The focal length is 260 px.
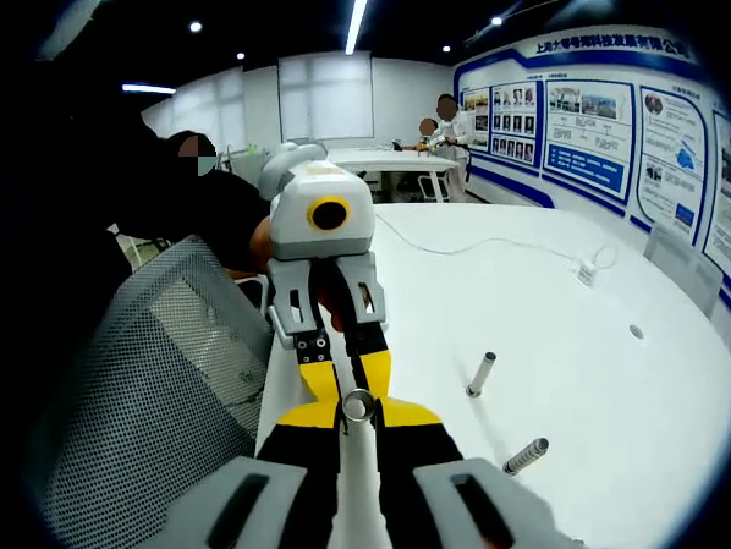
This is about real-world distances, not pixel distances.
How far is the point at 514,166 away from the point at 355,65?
10.478 feet

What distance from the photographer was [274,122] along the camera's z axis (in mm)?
3807

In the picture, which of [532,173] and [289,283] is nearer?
[289,283]

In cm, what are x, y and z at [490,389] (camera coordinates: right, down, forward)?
(13.4, 12.2, 23.3)

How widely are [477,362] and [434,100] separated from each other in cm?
503.9

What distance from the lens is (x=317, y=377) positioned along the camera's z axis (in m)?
0.142

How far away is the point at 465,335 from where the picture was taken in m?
0.306

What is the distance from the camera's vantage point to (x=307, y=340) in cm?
15.6

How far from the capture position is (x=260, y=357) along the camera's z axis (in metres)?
0.303

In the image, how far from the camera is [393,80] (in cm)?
365.5

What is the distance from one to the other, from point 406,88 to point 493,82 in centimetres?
169.3

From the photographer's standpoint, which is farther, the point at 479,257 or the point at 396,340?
the point at 479,257

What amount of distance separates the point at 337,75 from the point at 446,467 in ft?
16.391

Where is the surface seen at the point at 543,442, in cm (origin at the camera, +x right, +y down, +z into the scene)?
(13.0, 12.1, 12.4)

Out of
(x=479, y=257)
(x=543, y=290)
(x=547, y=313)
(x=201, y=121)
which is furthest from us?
(x=201, y=121)

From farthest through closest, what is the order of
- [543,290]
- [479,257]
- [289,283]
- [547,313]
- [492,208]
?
1. [492,208]
2. [479,257]
3. [543,290]
4. [547,313]
5. [289,283]

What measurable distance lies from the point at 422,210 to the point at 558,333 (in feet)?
1.780

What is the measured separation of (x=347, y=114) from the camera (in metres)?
3.906

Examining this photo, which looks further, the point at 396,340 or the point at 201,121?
the point at 201,121

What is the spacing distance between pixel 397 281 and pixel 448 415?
0.783 ft

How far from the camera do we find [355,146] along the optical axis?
4200 mm

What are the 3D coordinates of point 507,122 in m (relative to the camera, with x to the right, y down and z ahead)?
(1.894, -2.012, 2.602)

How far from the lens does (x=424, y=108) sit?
394.1 centimetres
